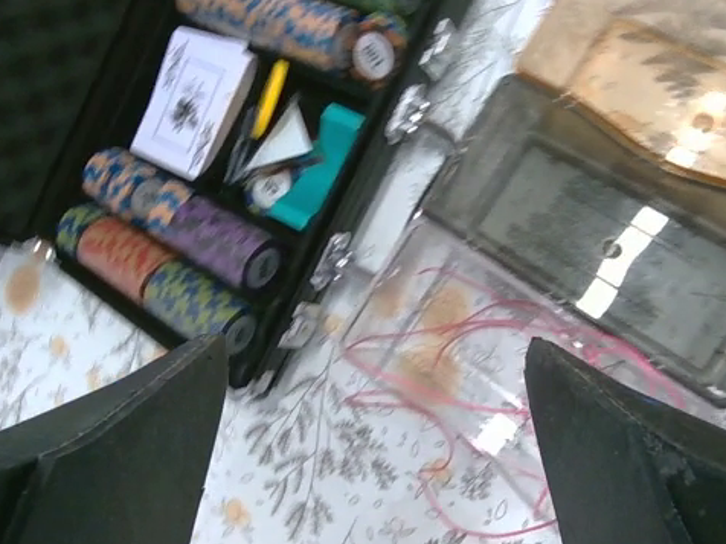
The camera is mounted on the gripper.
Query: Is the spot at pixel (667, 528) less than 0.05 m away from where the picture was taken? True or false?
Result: false
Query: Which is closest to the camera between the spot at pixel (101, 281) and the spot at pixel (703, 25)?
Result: the spot at pixel (703, 25)
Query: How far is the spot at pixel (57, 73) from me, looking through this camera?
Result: approx. 0.415 m
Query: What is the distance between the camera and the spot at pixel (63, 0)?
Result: approx. 0.400 m
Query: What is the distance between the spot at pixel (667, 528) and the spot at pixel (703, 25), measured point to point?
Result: approx. 0.321 m
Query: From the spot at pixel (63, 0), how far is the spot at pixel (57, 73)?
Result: approx. 0.047 m
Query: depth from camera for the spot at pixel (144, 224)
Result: approx. 0.402 m
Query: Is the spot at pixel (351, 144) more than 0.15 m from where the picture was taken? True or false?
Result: true
